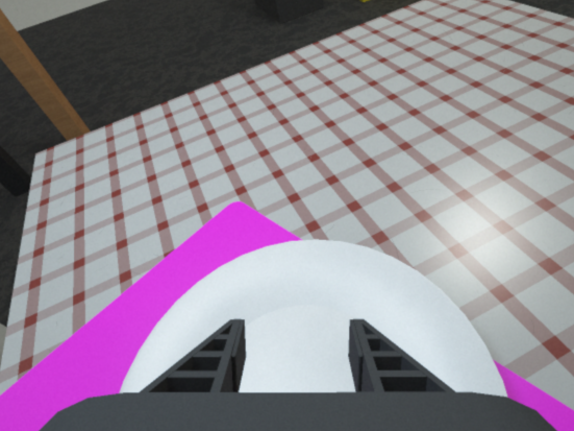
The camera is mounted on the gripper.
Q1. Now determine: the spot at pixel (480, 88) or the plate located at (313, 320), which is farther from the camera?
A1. the spot at pixel (480, 88)

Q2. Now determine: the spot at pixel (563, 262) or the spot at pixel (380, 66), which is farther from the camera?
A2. the spot at pixel (380, 66)

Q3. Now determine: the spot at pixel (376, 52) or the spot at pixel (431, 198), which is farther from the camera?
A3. the spot at pixel (376, 52)

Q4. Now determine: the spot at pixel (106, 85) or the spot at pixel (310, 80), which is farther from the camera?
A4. the spot at pixel (106, 85)

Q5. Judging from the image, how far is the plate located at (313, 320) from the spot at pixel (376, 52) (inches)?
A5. approximately 17.5in

